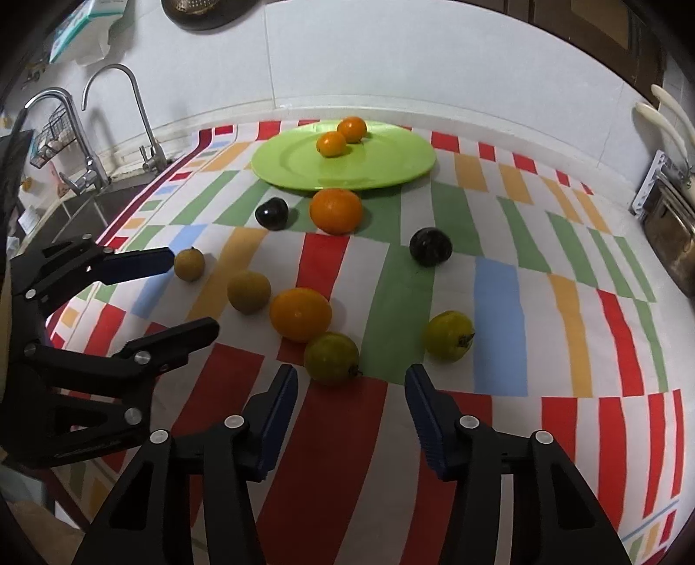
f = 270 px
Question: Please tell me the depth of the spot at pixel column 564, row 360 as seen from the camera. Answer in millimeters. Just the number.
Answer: 140

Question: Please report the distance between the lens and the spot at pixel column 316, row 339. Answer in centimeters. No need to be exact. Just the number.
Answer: 14

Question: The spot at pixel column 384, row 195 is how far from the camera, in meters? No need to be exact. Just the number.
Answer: 0.24

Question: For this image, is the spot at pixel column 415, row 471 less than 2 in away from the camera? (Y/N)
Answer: N

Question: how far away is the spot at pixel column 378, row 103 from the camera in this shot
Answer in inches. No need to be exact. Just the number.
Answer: 13

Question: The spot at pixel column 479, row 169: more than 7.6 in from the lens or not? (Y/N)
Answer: Y

